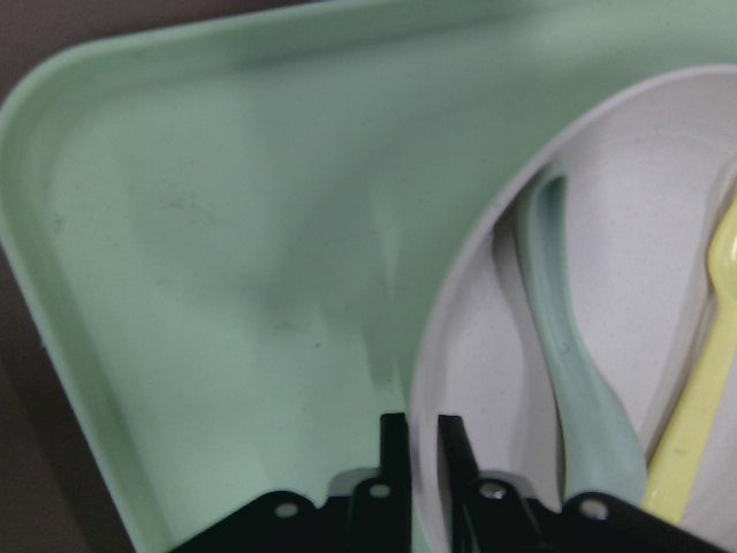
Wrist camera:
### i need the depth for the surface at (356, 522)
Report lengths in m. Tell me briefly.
The surface at (356, 522) lies at roughly 0.099 m from the camera.

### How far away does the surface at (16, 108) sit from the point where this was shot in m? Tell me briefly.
From the lens, the surface at (16, 108) is about 0.144 m away.

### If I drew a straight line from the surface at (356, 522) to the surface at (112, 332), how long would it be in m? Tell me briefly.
The distance of the surface at (356, 522) from the surface at (112, 332) is about 0.108 m.

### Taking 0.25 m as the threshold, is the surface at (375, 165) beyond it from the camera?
no

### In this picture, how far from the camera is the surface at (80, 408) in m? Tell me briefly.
In camera coordinates, the surface at (80, 408) has a depth of 0.169 m.

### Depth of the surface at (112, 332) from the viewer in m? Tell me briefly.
The surface at (112, 332) appears at a camera distance of 0.167 m.

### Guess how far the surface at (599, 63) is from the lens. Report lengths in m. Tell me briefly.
Relative to the camera, the surface at (599, 63) sits at a depth of 0.195 m.

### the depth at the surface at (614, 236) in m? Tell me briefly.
The surface at (614, 236) sits 0.195 m from the camera.

